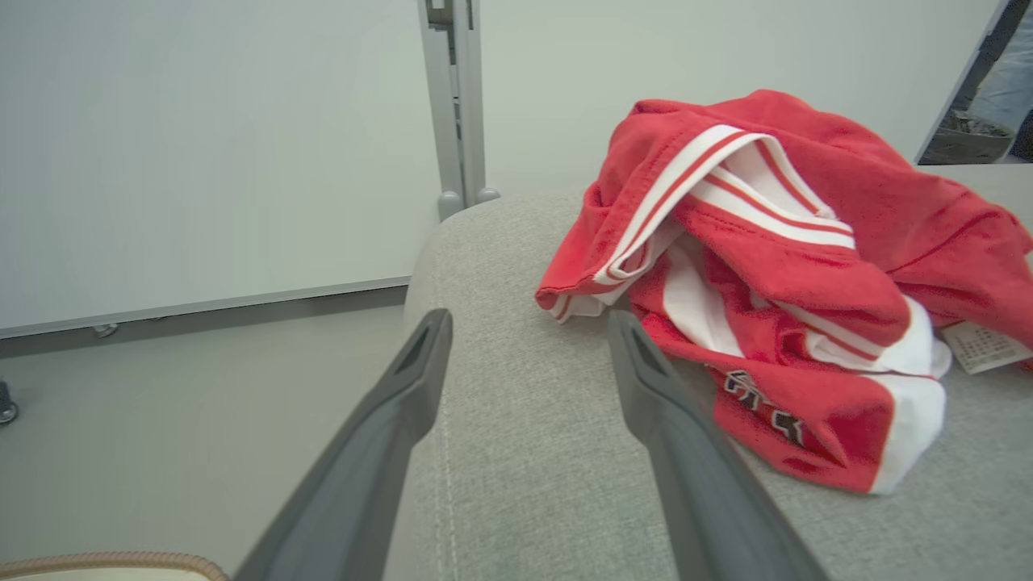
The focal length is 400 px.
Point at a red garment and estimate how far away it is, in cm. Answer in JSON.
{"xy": [791, 251], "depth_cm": 15.4}
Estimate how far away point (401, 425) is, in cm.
7.7
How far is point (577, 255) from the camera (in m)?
0.22
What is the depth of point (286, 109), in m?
0.54
